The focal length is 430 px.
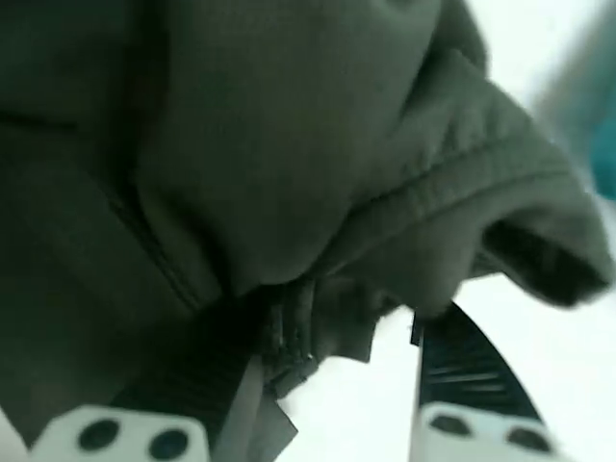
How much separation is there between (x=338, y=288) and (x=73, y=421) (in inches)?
2.75

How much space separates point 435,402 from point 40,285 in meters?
0.11

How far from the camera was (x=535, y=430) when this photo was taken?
7.3cm

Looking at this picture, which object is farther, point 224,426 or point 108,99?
point 108,99

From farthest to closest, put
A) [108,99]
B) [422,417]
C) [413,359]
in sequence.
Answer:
[413,359] → [108,99] → [422,417]

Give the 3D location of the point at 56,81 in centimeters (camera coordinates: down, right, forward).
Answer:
(-3.6, -6.4, 10.5)

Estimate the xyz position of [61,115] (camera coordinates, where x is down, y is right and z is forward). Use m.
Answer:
(-0.029, -0.064, 0.108)

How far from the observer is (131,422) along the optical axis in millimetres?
73

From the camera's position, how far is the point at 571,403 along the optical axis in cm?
14.0

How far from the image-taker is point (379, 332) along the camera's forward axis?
12.9 cm

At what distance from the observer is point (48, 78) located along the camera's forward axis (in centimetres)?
10.5

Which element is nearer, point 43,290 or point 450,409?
point 450,409

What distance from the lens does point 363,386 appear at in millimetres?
134

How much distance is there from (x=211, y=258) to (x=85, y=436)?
58mm

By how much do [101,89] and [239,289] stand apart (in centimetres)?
6.2

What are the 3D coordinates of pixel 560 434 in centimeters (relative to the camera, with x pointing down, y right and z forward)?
(6.7, 8.0, 14.3)

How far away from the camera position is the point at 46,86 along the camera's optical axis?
4.15 inches

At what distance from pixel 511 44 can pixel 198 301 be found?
0.11m

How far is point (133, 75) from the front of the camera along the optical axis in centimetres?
10.6

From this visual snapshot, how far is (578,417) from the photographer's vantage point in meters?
0.14

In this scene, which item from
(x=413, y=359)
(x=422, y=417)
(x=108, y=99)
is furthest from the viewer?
(x=413, y=359)

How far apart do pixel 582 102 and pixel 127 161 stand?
121 millimetres
